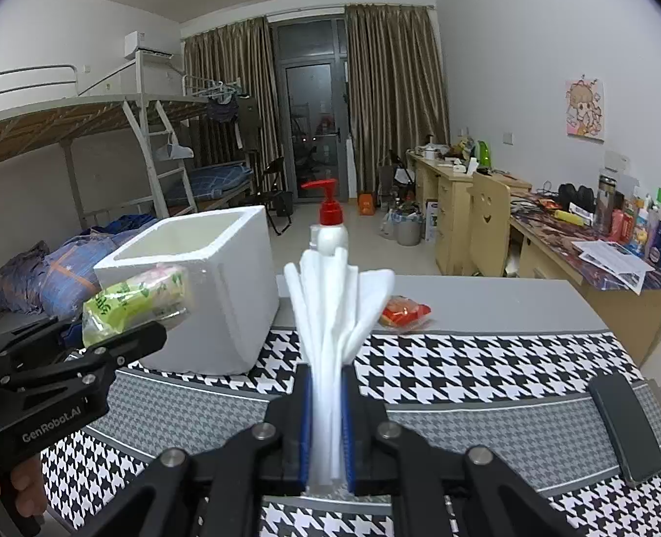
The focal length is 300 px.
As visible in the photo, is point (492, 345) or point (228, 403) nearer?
point (228, 403)

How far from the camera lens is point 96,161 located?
203.3cm

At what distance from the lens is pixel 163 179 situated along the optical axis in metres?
3.069

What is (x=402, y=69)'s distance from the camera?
298.9cm

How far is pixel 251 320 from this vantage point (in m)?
0.341

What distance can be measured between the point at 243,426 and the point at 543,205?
1280mm

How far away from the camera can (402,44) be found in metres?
2.834

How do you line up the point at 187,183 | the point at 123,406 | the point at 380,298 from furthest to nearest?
the point at 187,183, the point at 123,406, the point at 380,298

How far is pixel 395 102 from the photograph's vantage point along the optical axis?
320.2 centimetres

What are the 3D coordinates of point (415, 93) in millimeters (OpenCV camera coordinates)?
(1034, -2162, 3126)

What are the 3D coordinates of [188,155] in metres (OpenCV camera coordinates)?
(-0.961, -0.793, 1.793)

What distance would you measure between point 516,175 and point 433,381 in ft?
6.636

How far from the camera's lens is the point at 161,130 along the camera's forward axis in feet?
9.645

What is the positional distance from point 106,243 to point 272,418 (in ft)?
5.296

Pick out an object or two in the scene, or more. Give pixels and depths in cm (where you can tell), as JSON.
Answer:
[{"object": "white pump bottle", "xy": [331, 227], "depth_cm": 34.3}, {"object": "black phone", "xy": [624, 434]}, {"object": "foam box", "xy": [222, 295], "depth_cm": 27.4}, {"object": "houndstooth cloth", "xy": [470, 369], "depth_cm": 31.5}, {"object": "green pack", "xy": [138, 300], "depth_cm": 15.0}, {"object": "red snack packet", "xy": [405, 312], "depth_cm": 38.8}]

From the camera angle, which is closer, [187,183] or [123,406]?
[123,406]

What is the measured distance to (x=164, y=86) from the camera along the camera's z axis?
2854mm

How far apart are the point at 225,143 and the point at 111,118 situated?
1997 mm
